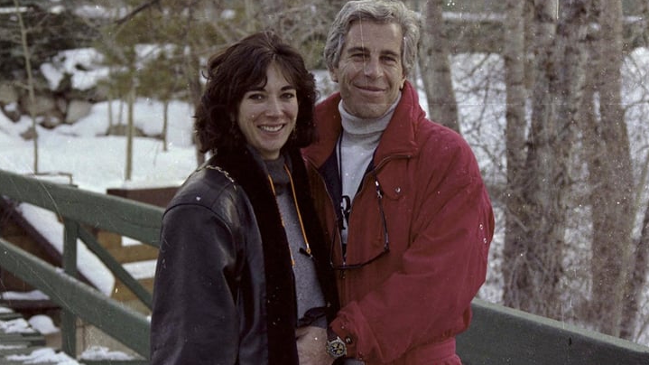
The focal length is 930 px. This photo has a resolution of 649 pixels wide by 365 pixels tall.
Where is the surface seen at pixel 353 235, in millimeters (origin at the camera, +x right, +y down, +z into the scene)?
(70, 129, 2263)

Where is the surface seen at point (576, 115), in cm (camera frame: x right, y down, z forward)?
(203, -54, 748)

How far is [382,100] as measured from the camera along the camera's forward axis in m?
2.38

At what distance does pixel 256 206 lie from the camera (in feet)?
6.64

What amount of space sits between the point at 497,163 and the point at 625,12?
192 centimetres

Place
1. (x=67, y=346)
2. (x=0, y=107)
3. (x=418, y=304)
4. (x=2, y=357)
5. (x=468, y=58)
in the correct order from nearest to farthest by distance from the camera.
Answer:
(x=418, y=304)
(x=2, y=357)
(x=67, y=346)
(x=468, y=58)
(x=0, y=107)

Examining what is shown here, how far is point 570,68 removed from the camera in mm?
7358

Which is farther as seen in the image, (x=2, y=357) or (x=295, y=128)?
(x=2, y=357)

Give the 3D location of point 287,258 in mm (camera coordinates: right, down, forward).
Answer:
(-81, 167, 2030)

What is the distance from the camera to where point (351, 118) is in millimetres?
2416

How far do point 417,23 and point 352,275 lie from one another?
0.70 metres

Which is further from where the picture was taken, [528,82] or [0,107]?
[0,107]

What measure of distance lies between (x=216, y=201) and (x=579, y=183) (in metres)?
6.76

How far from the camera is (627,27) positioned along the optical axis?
842cm

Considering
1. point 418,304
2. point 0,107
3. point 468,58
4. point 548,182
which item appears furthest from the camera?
point 0,107

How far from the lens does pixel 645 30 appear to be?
8.07 meters

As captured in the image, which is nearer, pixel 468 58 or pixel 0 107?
pixel 468 58

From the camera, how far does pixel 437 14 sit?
789 cm

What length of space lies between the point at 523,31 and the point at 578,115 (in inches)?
56.6

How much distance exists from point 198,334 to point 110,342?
7844 millimetres

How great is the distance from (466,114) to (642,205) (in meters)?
1.81

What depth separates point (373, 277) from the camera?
7.40ft

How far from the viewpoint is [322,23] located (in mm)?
8259
